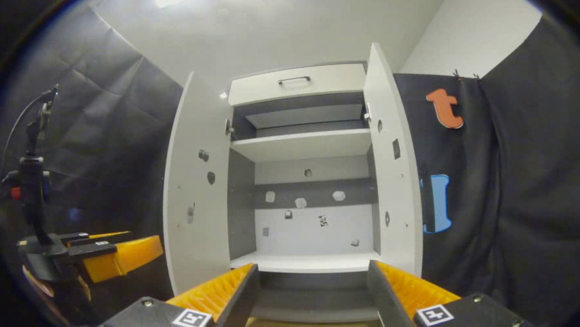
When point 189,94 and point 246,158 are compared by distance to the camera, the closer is point 189,94.
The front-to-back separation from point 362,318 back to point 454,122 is 16 inches.
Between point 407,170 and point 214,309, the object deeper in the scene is point 407,170.
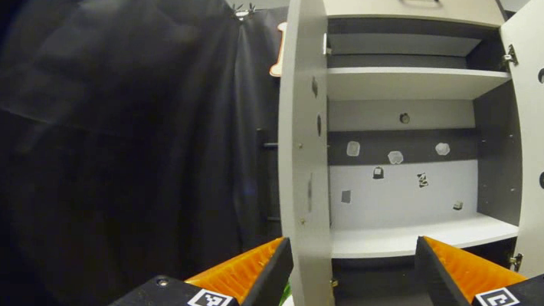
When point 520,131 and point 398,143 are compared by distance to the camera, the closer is point 520,131.
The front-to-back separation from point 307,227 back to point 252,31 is 30 inches.
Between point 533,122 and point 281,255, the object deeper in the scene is point 533,122.
